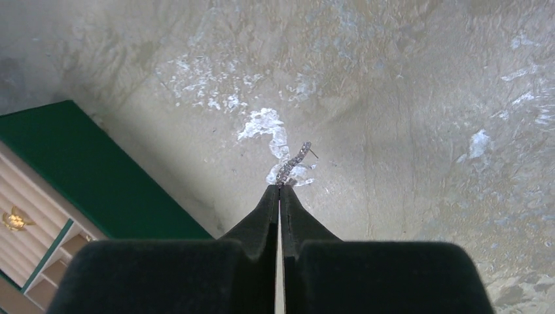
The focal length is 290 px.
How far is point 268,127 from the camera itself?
0.184 m

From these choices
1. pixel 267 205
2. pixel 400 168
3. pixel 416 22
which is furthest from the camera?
pixel 400 168

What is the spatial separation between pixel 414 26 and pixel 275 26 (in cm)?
7.2

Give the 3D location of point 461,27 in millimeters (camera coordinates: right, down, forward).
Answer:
(86, -65, 135)

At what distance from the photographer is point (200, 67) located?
7.08 inches

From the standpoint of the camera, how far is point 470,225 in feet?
0.570

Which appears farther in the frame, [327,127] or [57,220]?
[57,220]

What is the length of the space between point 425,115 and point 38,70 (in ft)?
0.913

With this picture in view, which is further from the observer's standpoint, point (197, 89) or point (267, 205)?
point (197, 89)

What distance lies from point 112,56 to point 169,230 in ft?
0.428

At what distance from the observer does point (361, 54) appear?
0.497 feet

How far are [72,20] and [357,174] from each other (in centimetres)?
21.8

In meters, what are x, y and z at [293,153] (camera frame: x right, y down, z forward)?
(0.007, -0.006, 0.187)

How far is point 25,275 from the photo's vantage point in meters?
0.242

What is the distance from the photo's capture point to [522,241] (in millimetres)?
169

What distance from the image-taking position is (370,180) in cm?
18.0

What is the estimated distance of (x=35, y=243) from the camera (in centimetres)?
21.8
